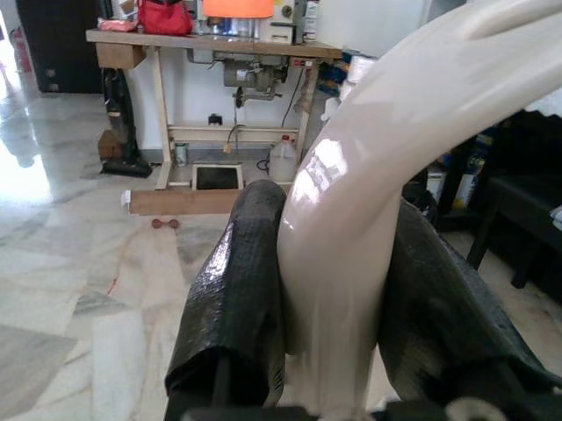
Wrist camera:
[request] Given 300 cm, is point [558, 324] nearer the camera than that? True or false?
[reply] true
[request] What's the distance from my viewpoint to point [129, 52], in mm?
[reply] 1317 mm
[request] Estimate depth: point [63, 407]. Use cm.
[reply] 80.7 cm
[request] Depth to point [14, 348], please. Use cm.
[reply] 91.8 cm
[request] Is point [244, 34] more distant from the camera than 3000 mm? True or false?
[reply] false
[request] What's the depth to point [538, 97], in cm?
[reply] 7.0 cm
